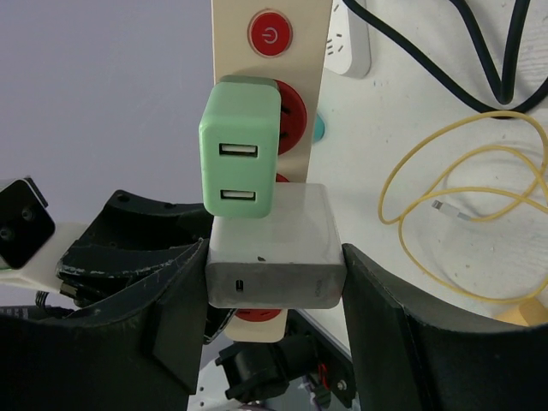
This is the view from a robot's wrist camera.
Compute the depth of the spot at <80, 75> in camera coordinates. Give it in centimetres.
56 cm.
How far is the spot at <332, 373> to the spot at <76, 173>, in centimetres?
54 cm.
Work out how far the spot at <76, 173> is from the camera's viewpoint. Give it in centimetres.
59 cm.
What's the depth of the spot at <261, 17> in this frame, in centimetres?
13 cm.
distance from camera to the spot at <408, 81>, in centimetres?
32 cm.
